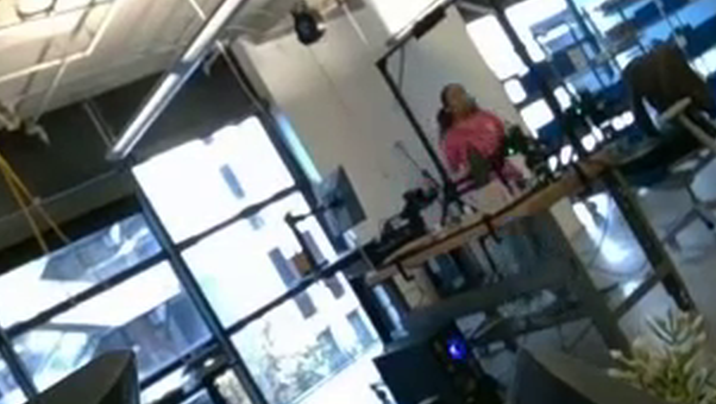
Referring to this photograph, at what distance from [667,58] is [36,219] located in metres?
3.29

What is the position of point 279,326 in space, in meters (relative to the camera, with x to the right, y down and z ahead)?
(-0.483, 0.761, 4.644)

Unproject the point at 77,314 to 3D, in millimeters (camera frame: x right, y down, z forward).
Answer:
(-1569, 628, 4150)

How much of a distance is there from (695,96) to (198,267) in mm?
2678

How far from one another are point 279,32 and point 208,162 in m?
0.87

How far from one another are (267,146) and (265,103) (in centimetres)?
26.4

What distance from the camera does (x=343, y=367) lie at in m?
4.74

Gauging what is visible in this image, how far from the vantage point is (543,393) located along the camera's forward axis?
98 millimetres

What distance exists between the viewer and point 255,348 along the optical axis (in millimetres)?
4569

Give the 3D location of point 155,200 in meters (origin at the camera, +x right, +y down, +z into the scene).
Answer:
(-1.177, -0.006, 4.411)

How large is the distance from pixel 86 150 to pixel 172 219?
2.104 feet

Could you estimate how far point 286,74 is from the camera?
4.63 meters

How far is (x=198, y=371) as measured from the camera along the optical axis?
4.19 m

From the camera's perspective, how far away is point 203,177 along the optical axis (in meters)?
4.60

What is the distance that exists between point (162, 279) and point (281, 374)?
3.096 feet

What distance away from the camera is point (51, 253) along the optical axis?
13.775ft

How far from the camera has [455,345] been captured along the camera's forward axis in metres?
3.50

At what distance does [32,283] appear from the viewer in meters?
4.18
